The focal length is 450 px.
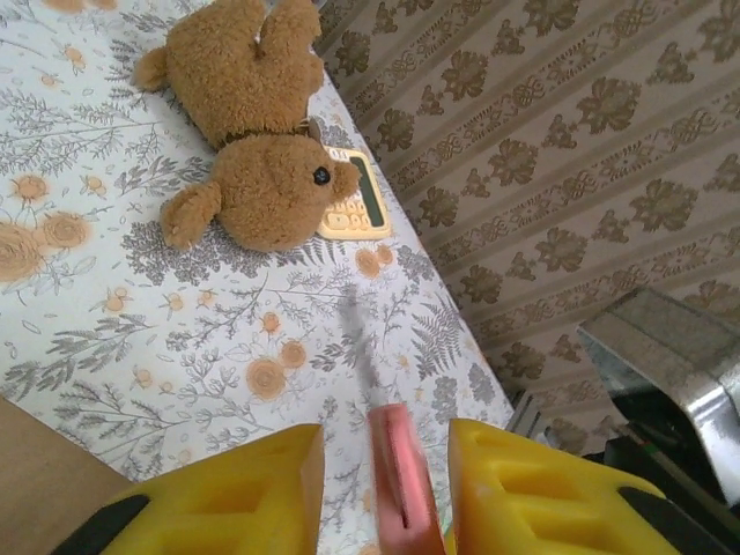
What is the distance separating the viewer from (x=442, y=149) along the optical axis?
68.6 centimetres

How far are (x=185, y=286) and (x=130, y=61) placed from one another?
240 mm

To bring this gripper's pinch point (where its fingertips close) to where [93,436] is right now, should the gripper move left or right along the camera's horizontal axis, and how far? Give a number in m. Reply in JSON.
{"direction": "left", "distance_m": 0.196}

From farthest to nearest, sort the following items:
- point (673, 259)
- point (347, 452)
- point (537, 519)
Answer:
point (673, 259), point (347, 452), point (537, 519)

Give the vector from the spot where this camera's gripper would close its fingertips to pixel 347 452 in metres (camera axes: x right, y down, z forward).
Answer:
(-0.028, 0.140, 0.356)

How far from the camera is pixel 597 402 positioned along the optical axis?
0.675m

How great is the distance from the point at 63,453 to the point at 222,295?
26.5 centimetres

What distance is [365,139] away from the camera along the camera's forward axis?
75.5 cm

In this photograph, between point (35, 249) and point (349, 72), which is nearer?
point (35, 249)

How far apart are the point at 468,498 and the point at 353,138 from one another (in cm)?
64.3

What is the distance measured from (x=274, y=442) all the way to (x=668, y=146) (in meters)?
0.607

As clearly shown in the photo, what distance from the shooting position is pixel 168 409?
34.9cm

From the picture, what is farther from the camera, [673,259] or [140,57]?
[673,259]

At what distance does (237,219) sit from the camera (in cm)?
40.5

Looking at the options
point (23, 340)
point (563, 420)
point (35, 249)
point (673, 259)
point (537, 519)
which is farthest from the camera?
point (563, 420)

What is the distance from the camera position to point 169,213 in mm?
379

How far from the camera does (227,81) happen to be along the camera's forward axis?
0.407m

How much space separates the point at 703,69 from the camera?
1.608 ft

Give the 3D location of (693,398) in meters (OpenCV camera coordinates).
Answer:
(0.071, 0.027, 0.099)

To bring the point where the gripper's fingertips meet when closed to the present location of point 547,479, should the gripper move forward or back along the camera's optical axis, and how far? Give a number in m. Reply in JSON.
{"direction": "back", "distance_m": 0.023}

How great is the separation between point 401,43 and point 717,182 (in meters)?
0.455

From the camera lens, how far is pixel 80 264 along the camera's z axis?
0.344m

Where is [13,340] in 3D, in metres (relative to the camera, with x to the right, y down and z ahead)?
(-0.241, 0.042, 0.298)

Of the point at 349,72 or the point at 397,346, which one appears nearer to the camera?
the point at 397,346

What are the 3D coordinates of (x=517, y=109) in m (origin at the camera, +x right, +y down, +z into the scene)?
(0.194, -0.229, 0.608)

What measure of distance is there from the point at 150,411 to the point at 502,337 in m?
0.542

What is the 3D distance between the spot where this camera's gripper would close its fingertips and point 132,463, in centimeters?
30.1
